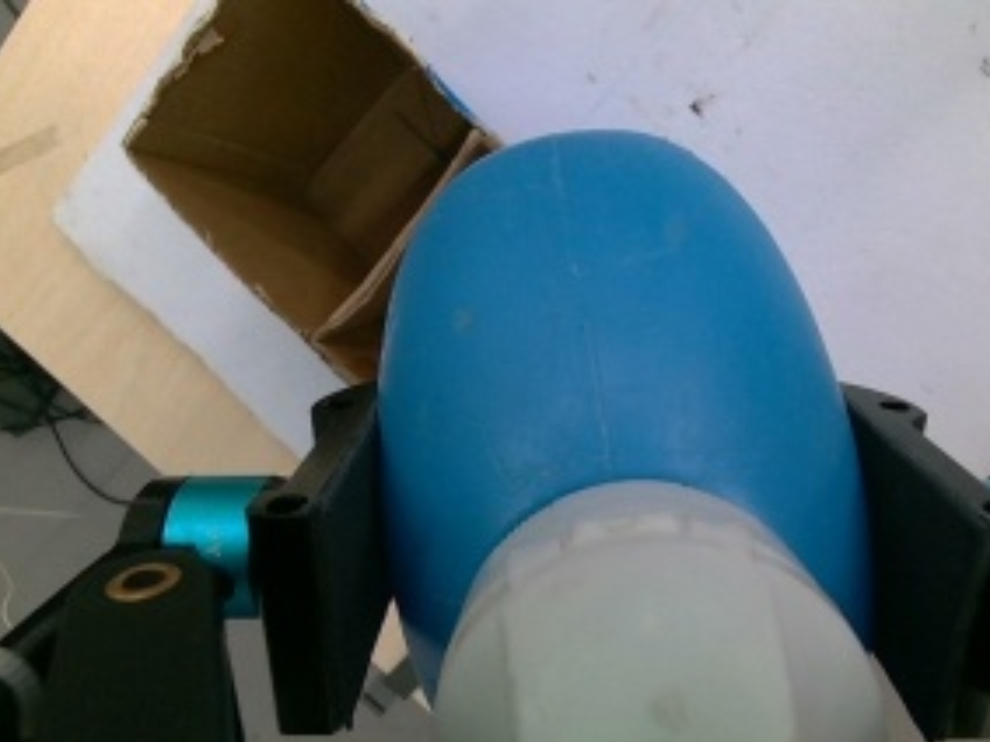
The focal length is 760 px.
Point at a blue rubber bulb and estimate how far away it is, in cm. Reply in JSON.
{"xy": [606, 351], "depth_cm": 8.5}
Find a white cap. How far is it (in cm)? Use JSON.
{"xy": [659, 708], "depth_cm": 5.6}
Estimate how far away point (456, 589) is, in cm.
8.6
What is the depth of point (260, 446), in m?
0.49
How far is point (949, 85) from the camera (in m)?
0.39
